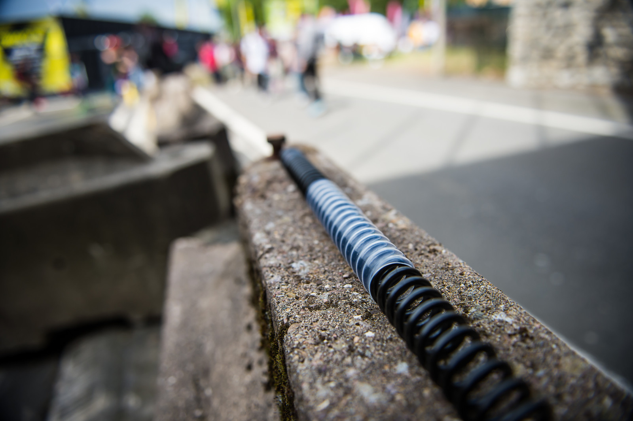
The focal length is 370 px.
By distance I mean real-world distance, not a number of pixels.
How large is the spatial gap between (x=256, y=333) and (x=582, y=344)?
216 centimetres

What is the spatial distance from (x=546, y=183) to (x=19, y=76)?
22776 mm

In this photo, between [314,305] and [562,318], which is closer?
[314,305]

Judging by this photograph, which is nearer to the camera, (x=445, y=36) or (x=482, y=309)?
(x=482, y=309)

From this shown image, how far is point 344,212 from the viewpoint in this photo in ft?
4.44

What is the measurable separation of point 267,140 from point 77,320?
2516 mm

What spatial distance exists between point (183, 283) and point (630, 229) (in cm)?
389

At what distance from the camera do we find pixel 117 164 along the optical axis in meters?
3.11

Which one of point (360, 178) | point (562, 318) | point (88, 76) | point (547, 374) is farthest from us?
point (88, 76)

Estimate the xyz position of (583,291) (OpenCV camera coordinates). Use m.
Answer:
(2.01, 0.62, 2.80)

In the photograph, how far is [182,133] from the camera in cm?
379

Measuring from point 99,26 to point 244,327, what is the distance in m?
27.8

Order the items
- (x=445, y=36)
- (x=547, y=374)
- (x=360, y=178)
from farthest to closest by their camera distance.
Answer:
(x=445, y=36) > (x=360, y=178) > (x=547, y=374)

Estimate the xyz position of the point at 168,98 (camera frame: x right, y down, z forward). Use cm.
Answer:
(-239, -181, 602)

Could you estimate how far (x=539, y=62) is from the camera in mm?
9609

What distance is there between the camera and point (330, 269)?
4.18 ft

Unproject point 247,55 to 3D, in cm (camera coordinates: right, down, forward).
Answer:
(-278, -619, 1488)

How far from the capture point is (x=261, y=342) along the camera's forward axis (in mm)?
1544

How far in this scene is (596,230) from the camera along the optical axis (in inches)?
137

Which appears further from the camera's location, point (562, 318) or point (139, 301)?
point (139, 301)

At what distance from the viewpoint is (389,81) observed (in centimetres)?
1362

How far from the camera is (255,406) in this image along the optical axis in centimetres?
142

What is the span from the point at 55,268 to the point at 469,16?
14.2m
